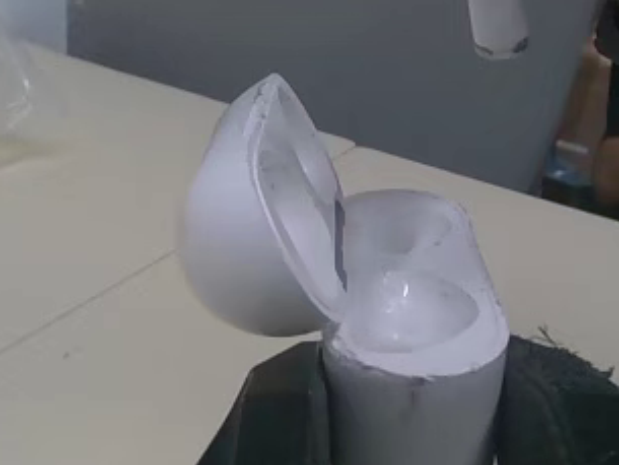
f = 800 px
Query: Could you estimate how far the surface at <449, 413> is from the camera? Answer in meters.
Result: approx. 0.081 meters
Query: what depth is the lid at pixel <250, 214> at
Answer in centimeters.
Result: approx. 8.5 centimeters
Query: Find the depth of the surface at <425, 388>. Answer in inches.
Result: approx. 3.1 inches
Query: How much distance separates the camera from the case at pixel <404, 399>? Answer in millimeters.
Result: approx. 80 millimeters
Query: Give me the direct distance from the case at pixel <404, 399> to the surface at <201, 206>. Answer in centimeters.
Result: approx. 2.9 centimeters
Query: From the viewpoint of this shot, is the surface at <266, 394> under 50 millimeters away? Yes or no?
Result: no
